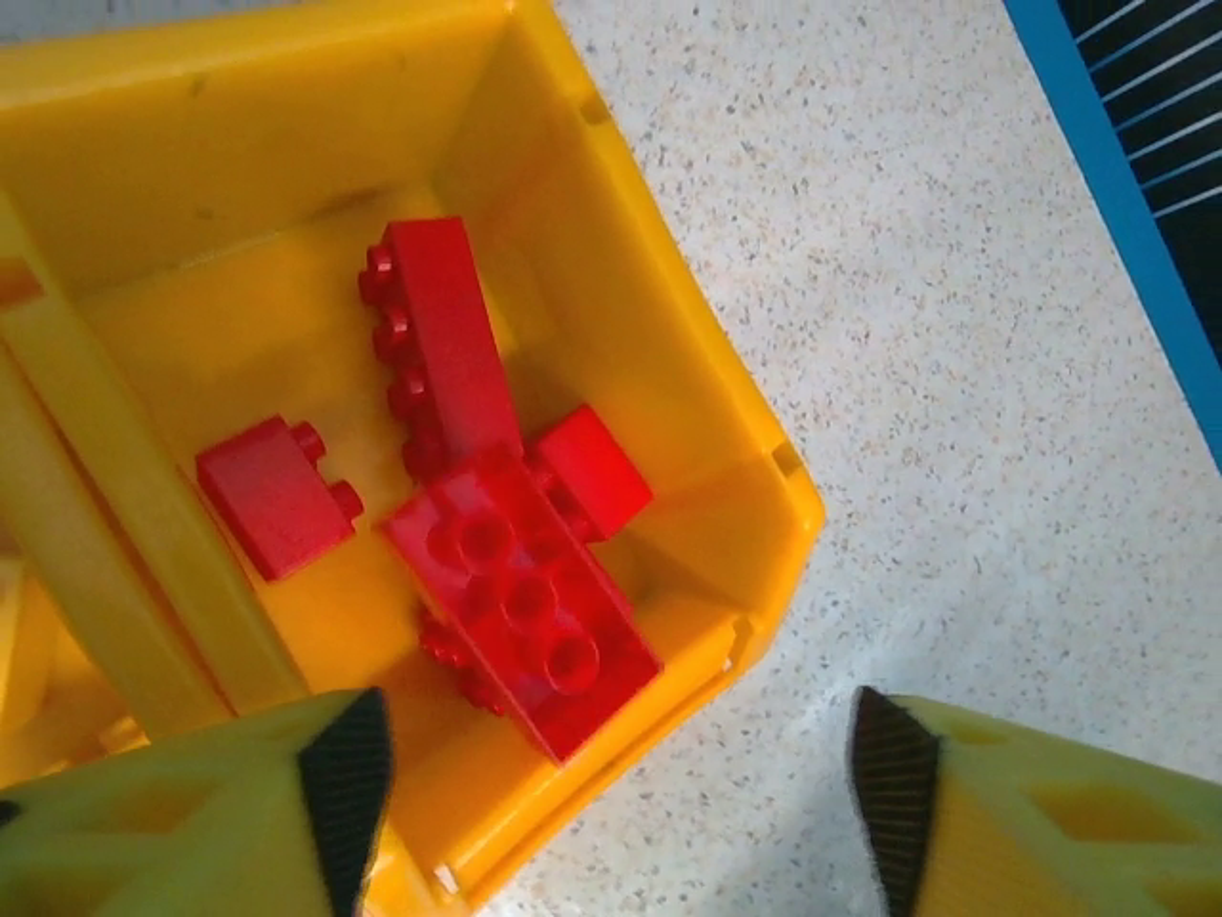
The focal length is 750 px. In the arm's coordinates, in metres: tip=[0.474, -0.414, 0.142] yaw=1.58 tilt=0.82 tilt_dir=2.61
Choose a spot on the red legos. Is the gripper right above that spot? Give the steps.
Red legos: at (512, 583)
Spot straight below the gripper: (407, 669)
Error right in the image: about 0.010 m
Error up in the image: about 0.021 m
Image right, in the arm's axes = (cos(yaw), sin(yaw)) = (cos(1.58), sin(1.58)) = (-0.009, 1.000)
Image up, in the arm's axes = (-sin(yaw), cos(yaw)) = (-1.000, -0.009)
Move = error right * image right + error up * image up = 0.010 * (-0.009, 1.000) + 0.021 * (-1.000, -0.009) = (-0.021, 0.010) m
Goal = tip + move = (0.474, -0.414) + (-0.021, 0.010) = (0.453, -0.404) m
Distance to move = sqrt((-0.021)^2 + 0.010^2) = 0.023 m
Lined up (within 0.02 m)? 0.023 >= 0.02, so no
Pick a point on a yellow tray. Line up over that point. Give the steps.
Yellow tray: at (764, 449)
Spot straight below the gripper: (407, 669)
Error right in the image: about 0.059 m
Error up in the image: about 0.051 m
Image right, in the arm's axes = (cos(yaw), sin(yaw)) = (cos(1.58), sin(1.58)) = (-0.009, 1.000)
Image up, in the arm's axes = (-sin(yaw), cos(yaw)) = (-1.000, -0.009)
Move = error right * image right + error up * image up = 0.059 * (-0.009, 1.000) + 0.051 * (-1.000, -0.009) = (-0.052, 0.059) m
Goal = tip + move = (0.474, -0.414) + (-0.052, 0.059) = (0.422, -0.355) m
Distance to move = sqrt((-0.052)^2 + 0.059^2) = 0.079 m
Already lined up (within 0.02 m)? 0.079 >= 0.02, so no
